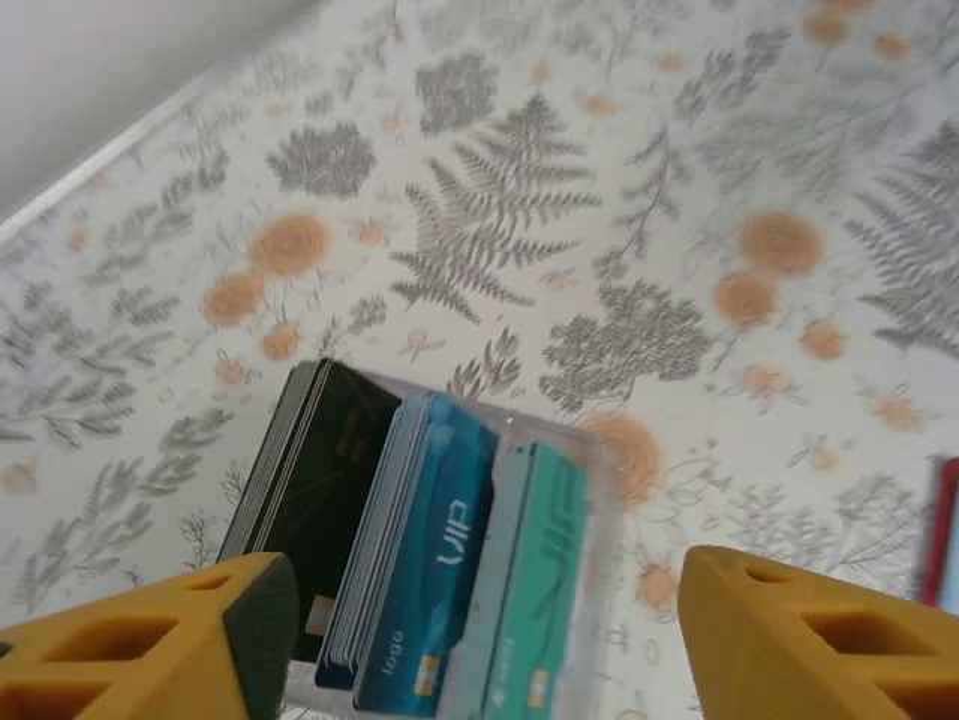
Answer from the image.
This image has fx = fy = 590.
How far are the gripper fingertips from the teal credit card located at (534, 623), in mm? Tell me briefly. Something like 106 mm.
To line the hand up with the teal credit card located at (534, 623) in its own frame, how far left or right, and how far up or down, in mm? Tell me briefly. Go 17 mm right and 84 mm down.
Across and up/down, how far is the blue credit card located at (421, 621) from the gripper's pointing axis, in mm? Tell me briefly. You'd move 18 mm left and 78 mm down.
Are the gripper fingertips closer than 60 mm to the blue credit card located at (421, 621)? no
